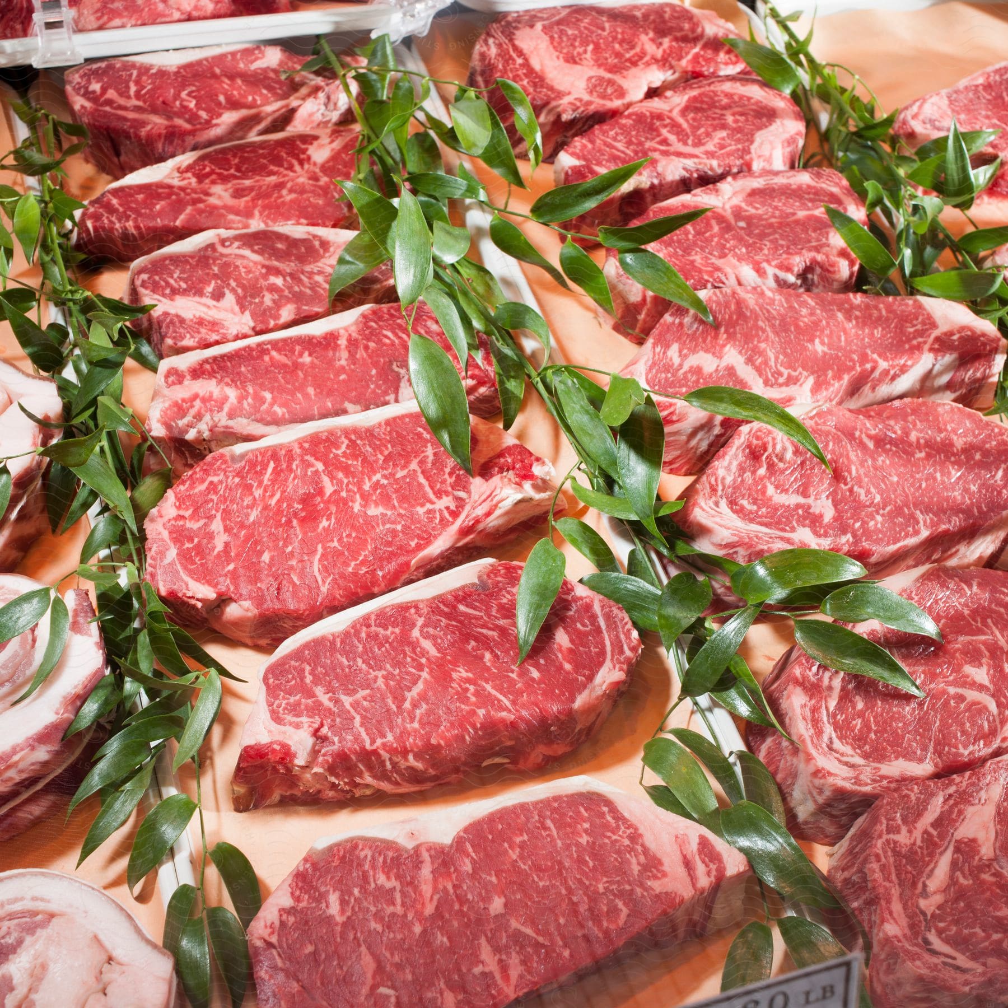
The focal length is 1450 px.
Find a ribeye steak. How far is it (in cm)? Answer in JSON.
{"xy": [332, 520], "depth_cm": 72.3}
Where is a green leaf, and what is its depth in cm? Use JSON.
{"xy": [754, 413], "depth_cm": 65.8}
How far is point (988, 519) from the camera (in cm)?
73.0
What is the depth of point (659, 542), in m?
0.703
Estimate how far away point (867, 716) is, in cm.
65.8
